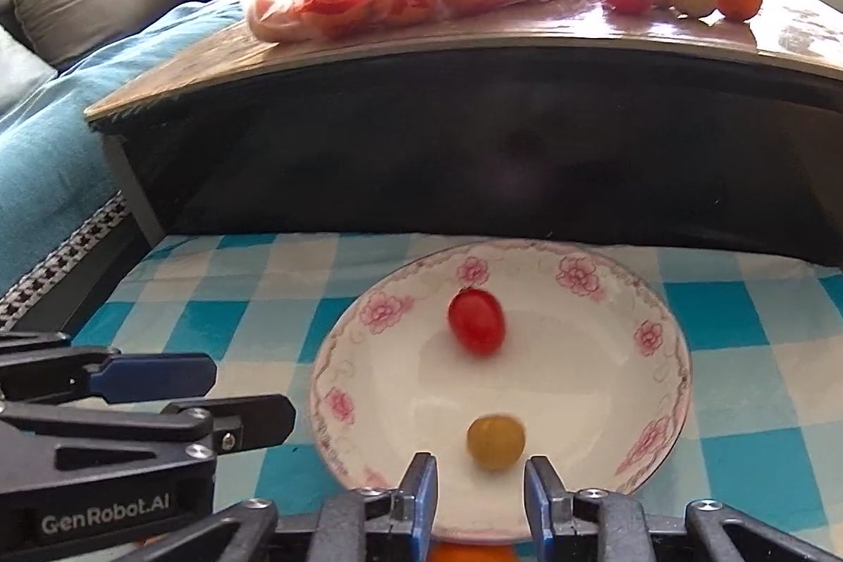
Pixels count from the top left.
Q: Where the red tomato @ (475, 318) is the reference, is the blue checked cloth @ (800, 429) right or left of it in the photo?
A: right
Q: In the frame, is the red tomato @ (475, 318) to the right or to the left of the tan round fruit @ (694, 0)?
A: left
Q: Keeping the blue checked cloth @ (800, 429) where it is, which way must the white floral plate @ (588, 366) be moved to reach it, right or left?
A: right
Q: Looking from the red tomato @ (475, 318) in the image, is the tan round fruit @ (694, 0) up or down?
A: up
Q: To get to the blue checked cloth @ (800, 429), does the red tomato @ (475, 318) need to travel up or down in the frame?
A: down
